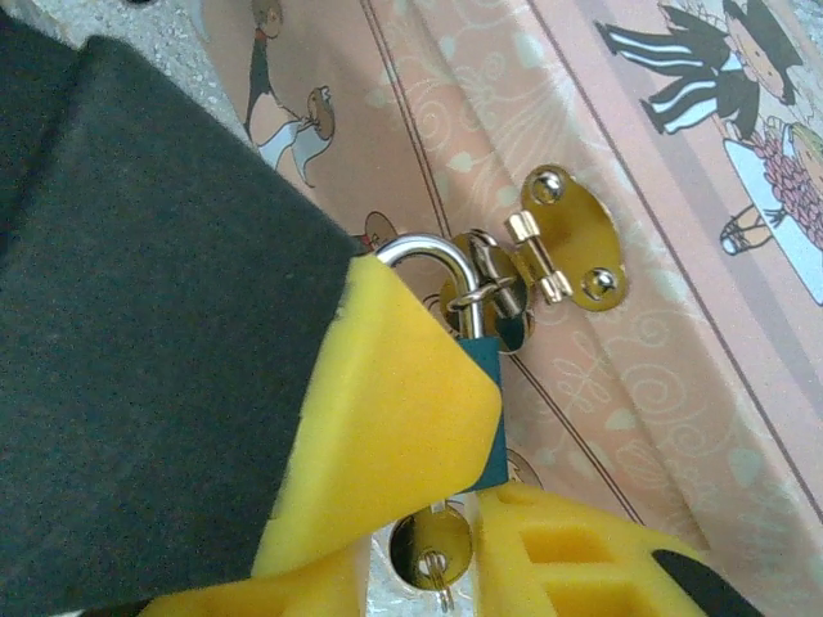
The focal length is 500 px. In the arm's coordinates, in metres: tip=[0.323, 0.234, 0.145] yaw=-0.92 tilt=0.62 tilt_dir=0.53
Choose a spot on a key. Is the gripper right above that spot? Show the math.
Key: pixel (431, 553)
Spot straight below the gripper: (418, 499)
Gap right in the picture ≈ 0.001 m
Gap up in the picture ≈ -0.006 m
Picture right, in the arm's axes = (cos(yaw), sin(yaw)) = (cos(-0.92), sin(-0.92)) = (0.606, -0.796)
Picture up, in the arm's axes = (-sin(yaw), cos(yaw)) = (0.796, 0.606)
Move = gap right · picture right + gap up · picture up = 0.001 · (0.606, -0.796) + (-0.006) · (0.796, 0.606) = (-0.004, -0.004) m
Target = tip + move = (0.323, 0.234) + (-0.004, -0.004) = (0.319, 0.230) m
Length of the move = √((-0.004)² + (-0.004)²) = 0.006 m
Lined up (within 0.02 m)? 0.006 < 0.02, so yes
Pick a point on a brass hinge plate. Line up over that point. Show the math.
Brass hinge plate: pixel (572, 251)
Spot straight below the gripper: (418, 499)
Gap right in the picture ≈ 0.028 m
Gap up in the picture ≈ 0.044 m
Picture right, in the arm's axes = (cos(yaw), sin(yaw)) = (cos(-0.92), sin(-0.92)) = (0.606, -0.796)
Picture up, in the arm's axes = (-sin(yaw), cos(yaw)) = (0.796, 0.606)
Move = gap right · picture right + gap up · picture up = 0.028 · (0.606, -0.796) + 0.044 · (0.796, 0.606) = (0.052, 0.004) m
Target = tip + move = (0.323, 0.234) + (0.052, 0.004) = (0.375, 0.238) m
Length of the move = √(0.052² + 0.004²) = 0.052 m
Lined up before moving (within 0.02 m)? 0.052 ≥ 0.02, so no
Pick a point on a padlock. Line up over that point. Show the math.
Padlock: pixel (491, 468)
Spot straight below the gripper: (418, 499)
Gap right in the picture ≈ 0.010 m
Gap up in the picture ≈ 0.007 m
Picture right, in the arm's axes = (cos(yaw), sin(yaw)) = (cos(-0.92), sin(-0.92)) = (0.606, -0.796)
Picture up, in the arm's axes = (-sin(yaw), cos(yaw)) = (0.796, 0.606)
Move = gap right · picture right + gap up · picture up = 0.010 · (0.606, -0.796) + 0.007 · (0.796, 0.606) = (0.012, -0.004) m
Target = tip + move = (0.323, 0.234) + (0.012, -0.004) = (0.335, 0.230) m
Length of the move = √(0.012² + (-0.004)²) = 0.013 m
Lined up before moving (within 0.02 m)? 0.013 < 0.02, so yes
